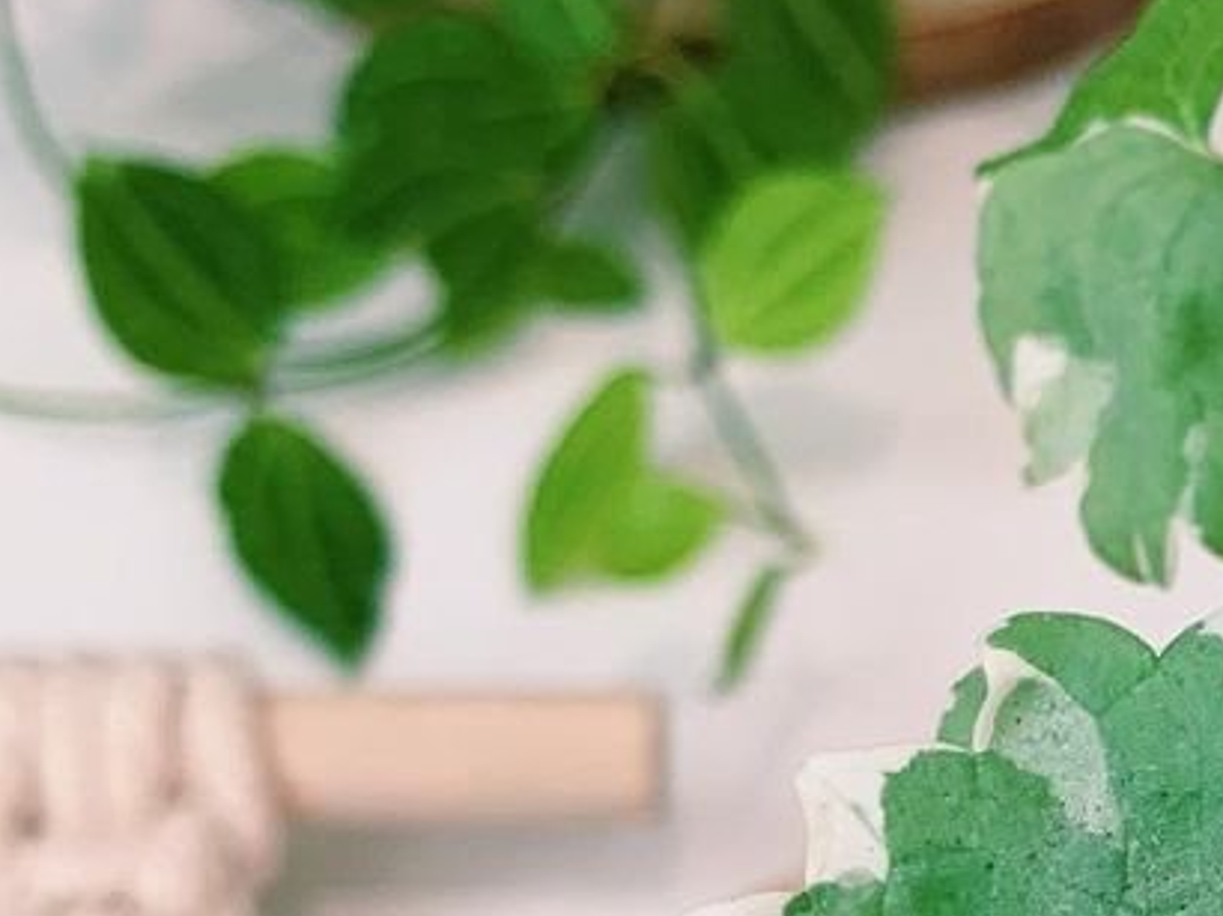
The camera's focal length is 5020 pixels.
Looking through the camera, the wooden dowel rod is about 0.587 m away.
